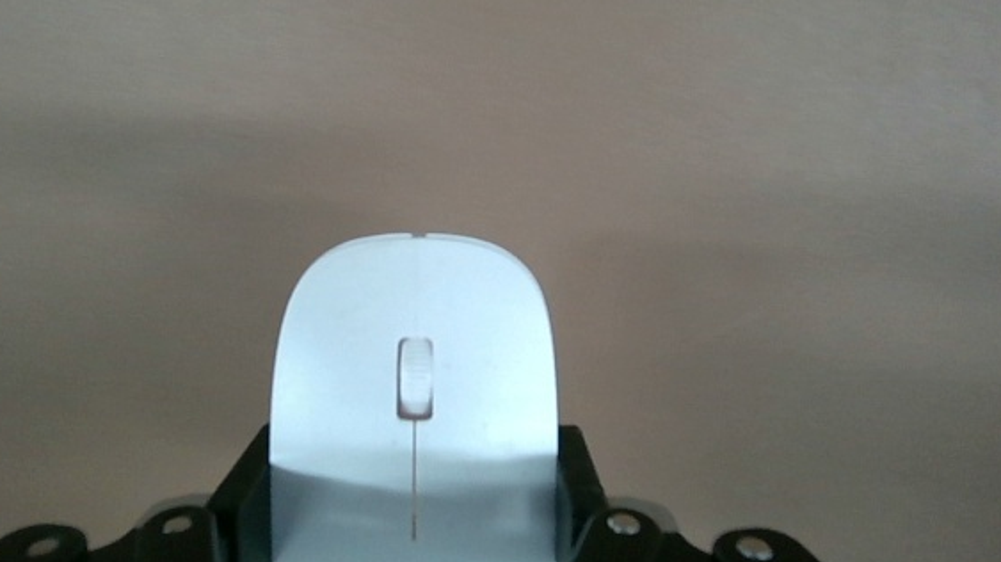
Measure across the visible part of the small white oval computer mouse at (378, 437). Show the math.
Real size: about 5.6 cm
Endpoints: (271, 437), (555, 437)
Size in the image = 555 - 271 = 284 px
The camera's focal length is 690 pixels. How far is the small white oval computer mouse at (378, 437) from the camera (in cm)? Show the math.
Depth = focal length * real size / size in the image = 690 * 5.6 / 284 = 13.6 cm
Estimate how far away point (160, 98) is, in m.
0.29
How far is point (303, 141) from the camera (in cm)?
28.6
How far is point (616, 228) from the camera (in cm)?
27.5
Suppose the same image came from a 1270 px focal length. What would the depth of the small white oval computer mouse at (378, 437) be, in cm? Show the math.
Depth = focal length * real size / size in the image = 1270 * 5.6 / 284 = 25.0 cm
